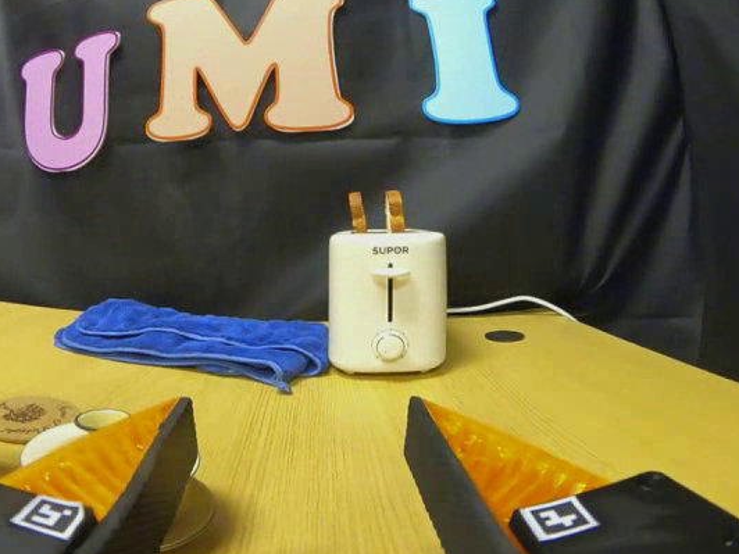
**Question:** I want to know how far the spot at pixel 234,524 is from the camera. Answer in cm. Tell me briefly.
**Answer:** Roughly 20.9 cm from the viewpoint.

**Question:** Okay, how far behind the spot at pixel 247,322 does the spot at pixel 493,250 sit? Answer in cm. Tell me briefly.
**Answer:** Around 12.5 cm deeper.

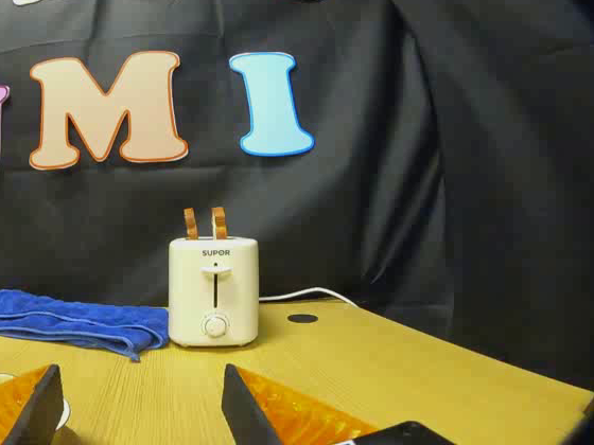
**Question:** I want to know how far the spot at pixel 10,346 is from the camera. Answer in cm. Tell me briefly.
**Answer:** Roughly 29.9 cm from the viewpoint.

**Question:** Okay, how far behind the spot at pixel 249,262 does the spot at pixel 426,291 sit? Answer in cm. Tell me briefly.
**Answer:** Around 32.2 cm deeper.

